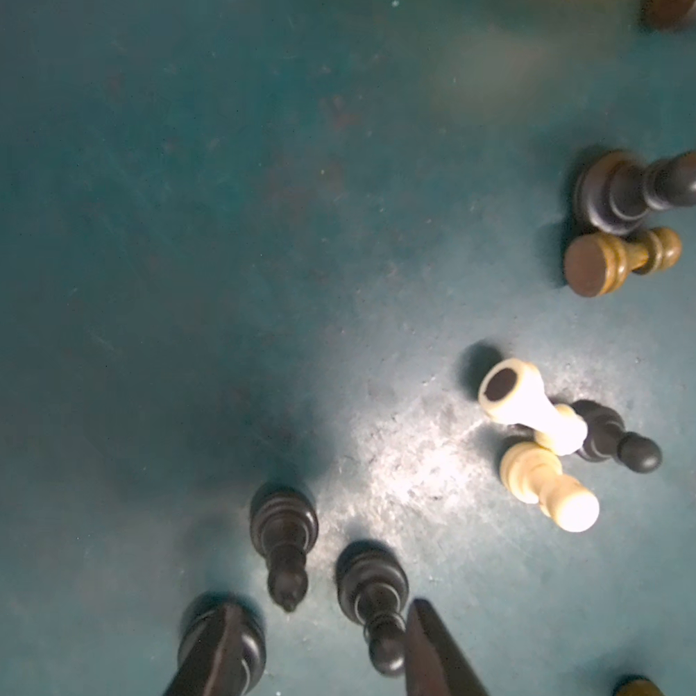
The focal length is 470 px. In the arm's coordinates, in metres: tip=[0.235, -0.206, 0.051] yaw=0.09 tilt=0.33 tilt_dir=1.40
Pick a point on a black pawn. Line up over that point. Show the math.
Black pawn: pixel (283, 520)
Spot straight below the gripper: (311, 551)
Error right in the image ≈ -0.008 m
Error up in the image ≈ 0.009 m
Image right, in the arm's axes = (cos(yaw), sin(yaw)) = (cos(0.09), sin(0.09)) = (0.996, 0.090)
Image up, in the arm's axes = (-sin(yaw), cos(yaw)) = (-0.090, 0.996)
Move = error right × image right + error up × image up = -0.008 × (0.996, 0.090) + 0.009 × (-0.090, 0.996) = (-0.009, 0.008) m
Target = tip + move = (0.235, -0.206) + (-0.009, 0.008) = (0.226, -0.198) m
Length of the move = √((-0.009)² + 0.008²) = 0.012 m
Lined up already (within 0.02 m)? 0.012 < 0.02, so yes
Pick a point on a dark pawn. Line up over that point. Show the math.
Dark pawn: pixel (612, 442)
Spot straight below the gripper: (311, 551)
Error right in the image ≈ 0.082 m
Error up in the image ≈ 0.028 m
Image right, in the arm's axes = (cos(yaw), sin(yaw)) = (cos(0.09), sin(0.09)) = (0.996, 0.090)
Image up, in the arm's axes = (-sin(yaw), cos(yaw)) = (-0.090, 0.996)
Move = error right × image right + error up × image up = 0.082 × (0.996, 0.090) + 0.028 × (-0.090, 0.996) = (0.079, 0.035) m
Target = tip + move = (0.235, -0.206) + (0.079, 0.035) = (0.314, -0.171) m
Length of the move = √(0.079² + 0.035²) = 0.086 m
Lined up already (within 0.02 m)? 0.086 ≥ 0.02, so no
